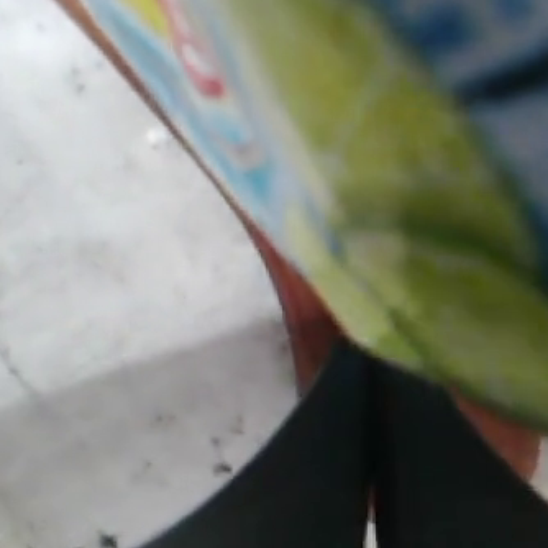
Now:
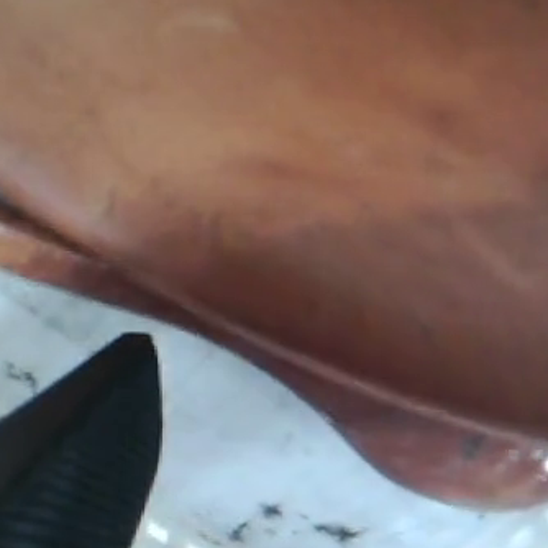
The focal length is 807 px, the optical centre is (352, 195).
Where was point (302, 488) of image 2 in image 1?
hidden
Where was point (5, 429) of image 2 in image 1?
on the gripper
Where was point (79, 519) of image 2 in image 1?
on the gripper
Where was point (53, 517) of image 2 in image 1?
on the gripper
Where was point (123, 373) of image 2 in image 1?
on the gripper
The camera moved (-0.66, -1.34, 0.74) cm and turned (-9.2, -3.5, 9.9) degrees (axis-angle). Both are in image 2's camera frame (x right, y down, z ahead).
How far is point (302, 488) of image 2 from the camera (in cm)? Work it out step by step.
Match in image 1: hidden, so can't triangulate
Estimated depth ≈ 15.6 cm
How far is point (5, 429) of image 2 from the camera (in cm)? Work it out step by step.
Match in image 1: it moves with the camera, so can't triangulate
Estimated depth ≈ 8.7 cm
